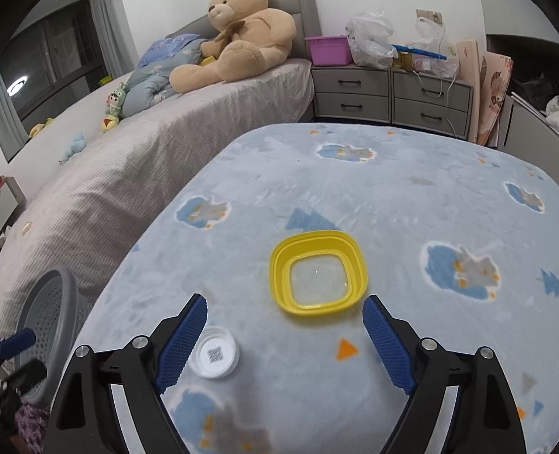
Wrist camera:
(1) Which one's nearer, the small white round cap near column 216, row 356 or the yellow square lid near column 318, row 272? Reply in plain English.
Solution: The small white round cap, I think.
(2) Of point column 307, row 422 and point column 144, row 324, which one is farther from the camera? Reply in plain English.
Solution: Point column 144, row 324, it's more distant.
(3) Along the viewing direction, how far away is the blue cloud-print table near column 414, row 218 (millimeters)? Reply in plain English.
Solution: Close to 197mm.
(4) Tell me by how much point column 429, row 254 is farther from the camera than point column 295, row 428. I need it in millimeters. Reply in plain English.
Solution: Estimated 66mm.
(5) Find the distance between point column 445, row 200 and the camera. I need it in millimeters. Reply in plain English.
Solution: Close to 205mm.
(6) Work out which of point column 182, row 88 and point column 139, row 169 is closer to the camera. Reply in plain English.
Solution: Closer: point column 139, row 169
(7) What's the spatial distance between the small white round cap near column 216, row 356 and the blue cloud-print table near column 414, row 218 (millimeters)? Reply in plain English.
Solution: Best guess: 217mm.
